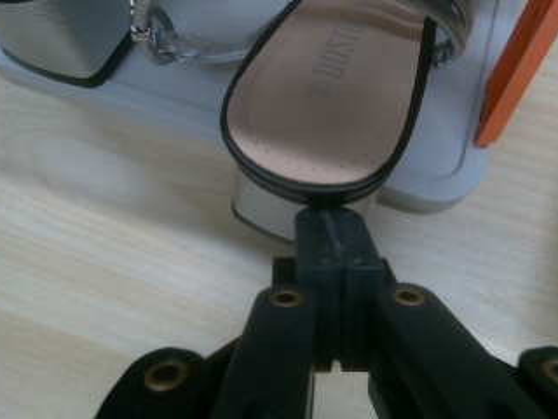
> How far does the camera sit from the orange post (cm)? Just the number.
13.2
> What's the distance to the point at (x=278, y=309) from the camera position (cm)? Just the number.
6.8
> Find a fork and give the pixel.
Not in view
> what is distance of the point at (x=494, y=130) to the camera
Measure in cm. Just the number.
14.8
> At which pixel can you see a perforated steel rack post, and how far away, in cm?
Not found
